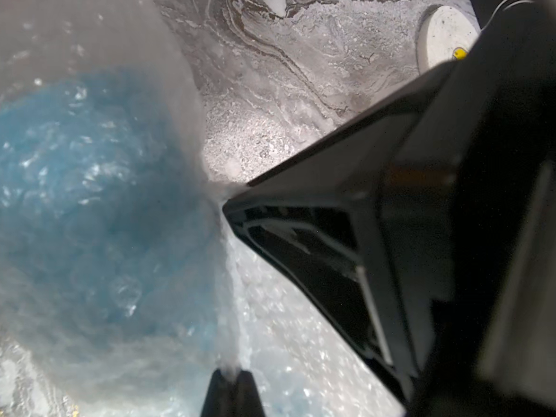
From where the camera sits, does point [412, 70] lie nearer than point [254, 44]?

No

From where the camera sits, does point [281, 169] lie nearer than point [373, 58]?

Yes

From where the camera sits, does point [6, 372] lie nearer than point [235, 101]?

Yes

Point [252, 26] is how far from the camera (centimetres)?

21.9

